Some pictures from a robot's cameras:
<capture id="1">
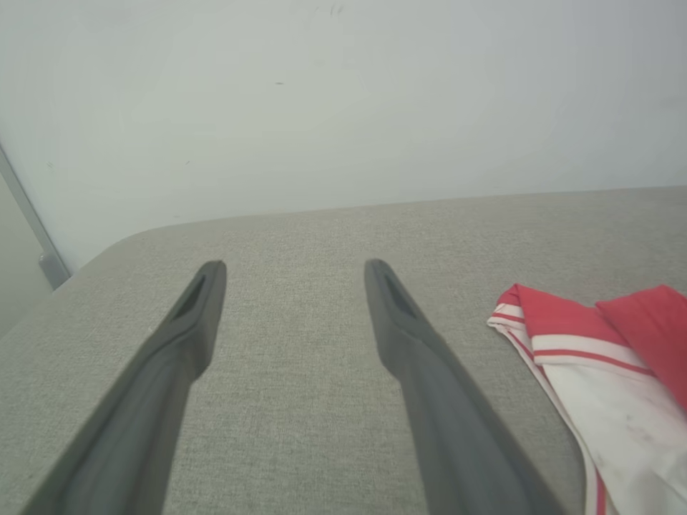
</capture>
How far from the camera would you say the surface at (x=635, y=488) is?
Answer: 17.3 centimetres
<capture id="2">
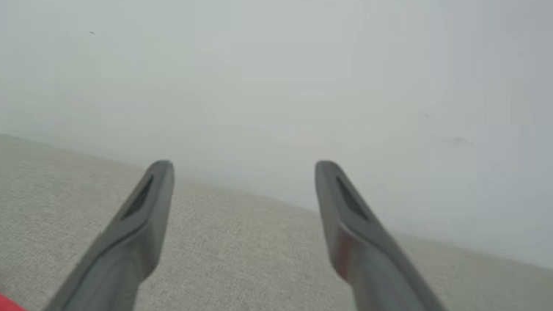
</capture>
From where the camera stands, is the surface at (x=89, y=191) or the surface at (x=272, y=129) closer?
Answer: the surface at (x=89, y=191)
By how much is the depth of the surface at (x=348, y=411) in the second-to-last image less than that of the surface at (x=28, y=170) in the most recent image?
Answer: 23.6 centimetres
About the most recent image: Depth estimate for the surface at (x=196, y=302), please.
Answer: 28.9 centimetres
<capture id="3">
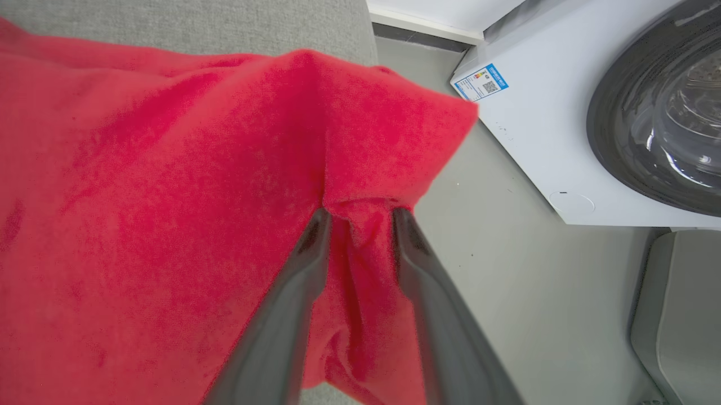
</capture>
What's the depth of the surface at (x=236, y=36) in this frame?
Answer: 14.7 centimetres
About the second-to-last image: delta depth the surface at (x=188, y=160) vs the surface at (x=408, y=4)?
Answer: 18.1 centimetres
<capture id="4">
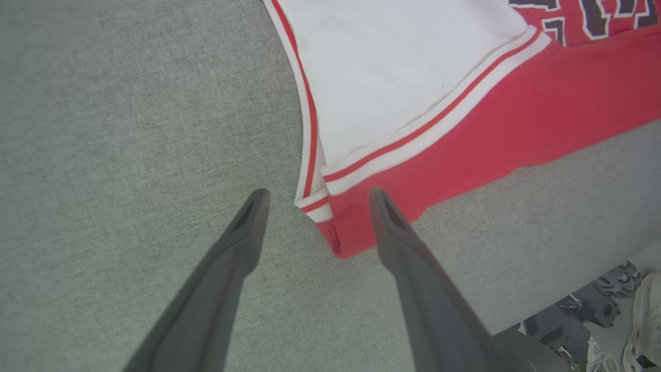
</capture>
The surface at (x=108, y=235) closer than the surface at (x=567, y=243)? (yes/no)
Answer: yes
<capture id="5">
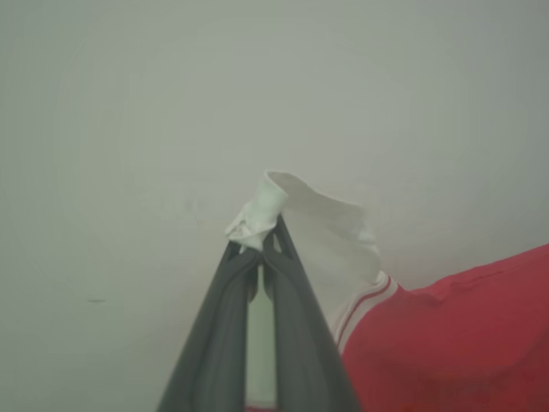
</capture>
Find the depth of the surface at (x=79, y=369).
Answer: 30.5 centimetres
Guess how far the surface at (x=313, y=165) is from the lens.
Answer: 31.3 centimetres
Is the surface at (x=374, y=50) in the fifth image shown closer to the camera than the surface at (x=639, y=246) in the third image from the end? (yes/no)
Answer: yes
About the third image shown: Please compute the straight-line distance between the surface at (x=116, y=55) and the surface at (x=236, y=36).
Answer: 5.7 centimetres
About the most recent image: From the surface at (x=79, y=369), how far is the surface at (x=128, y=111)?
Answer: 29.2 centimetres
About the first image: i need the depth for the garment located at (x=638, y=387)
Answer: 21.0 centimetres
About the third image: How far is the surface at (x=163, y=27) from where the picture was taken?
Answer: 12.9 centimetres
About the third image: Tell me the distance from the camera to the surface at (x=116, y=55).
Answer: 12.3 centimetres
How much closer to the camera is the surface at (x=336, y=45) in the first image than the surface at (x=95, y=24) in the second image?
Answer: 8.8 centimetres
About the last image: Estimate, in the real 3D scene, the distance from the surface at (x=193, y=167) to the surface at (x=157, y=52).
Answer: 11.6 centimetres
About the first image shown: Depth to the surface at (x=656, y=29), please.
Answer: 53.7 centimetres
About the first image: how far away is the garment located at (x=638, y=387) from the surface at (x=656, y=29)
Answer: 62.2 centimetres
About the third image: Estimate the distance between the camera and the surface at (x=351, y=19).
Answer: 19.1 centimetres
